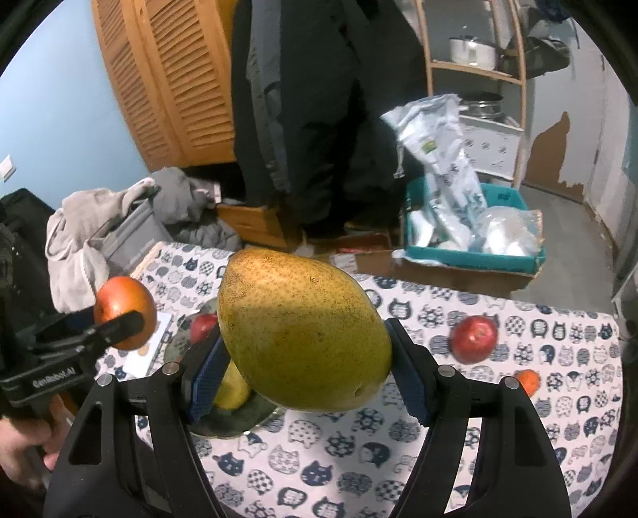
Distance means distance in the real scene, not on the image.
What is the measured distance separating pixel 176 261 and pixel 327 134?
0.464 meters

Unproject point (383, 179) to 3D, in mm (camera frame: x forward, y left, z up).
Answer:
(565, -185, 194)

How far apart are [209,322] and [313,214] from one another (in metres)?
0.390

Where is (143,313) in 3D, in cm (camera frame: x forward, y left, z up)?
(16.0, 13.1, -4.4)

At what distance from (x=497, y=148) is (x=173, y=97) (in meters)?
1.055

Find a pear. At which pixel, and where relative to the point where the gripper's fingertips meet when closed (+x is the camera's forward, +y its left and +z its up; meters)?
(303, 330), offset (-0.050, 0.003, 0.012)

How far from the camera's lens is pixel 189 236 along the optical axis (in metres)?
0.899

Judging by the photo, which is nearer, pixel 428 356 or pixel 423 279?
pixel 428 356

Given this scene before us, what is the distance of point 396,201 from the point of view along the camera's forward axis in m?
0.618

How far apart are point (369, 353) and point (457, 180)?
0.558 meters

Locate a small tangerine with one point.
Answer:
(526, 381)

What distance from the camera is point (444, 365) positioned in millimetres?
74

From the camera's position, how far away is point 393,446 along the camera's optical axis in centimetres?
22.5

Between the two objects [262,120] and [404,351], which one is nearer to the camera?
[404,351]

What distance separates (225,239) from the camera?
39.92 inches

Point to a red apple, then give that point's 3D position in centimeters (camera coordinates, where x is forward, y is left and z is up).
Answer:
(474, 339), at (24.8, -21.0, -10.3)

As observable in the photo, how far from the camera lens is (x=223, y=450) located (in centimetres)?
24.9

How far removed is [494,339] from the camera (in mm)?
241

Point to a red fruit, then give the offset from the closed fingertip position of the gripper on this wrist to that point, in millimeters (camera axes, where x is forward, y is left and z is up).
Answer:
(202, 324), offset (211, 162, -65)

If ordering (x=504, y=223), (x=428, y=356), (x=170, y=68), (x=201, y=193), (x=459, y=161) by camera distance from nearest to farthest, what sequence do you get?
(x=428, y=356)
(x=504, y=223)
(x=459, y=161)
(x=170, y=68)
(x=201, y=193)

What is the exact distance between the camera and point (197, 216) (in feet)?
2.870
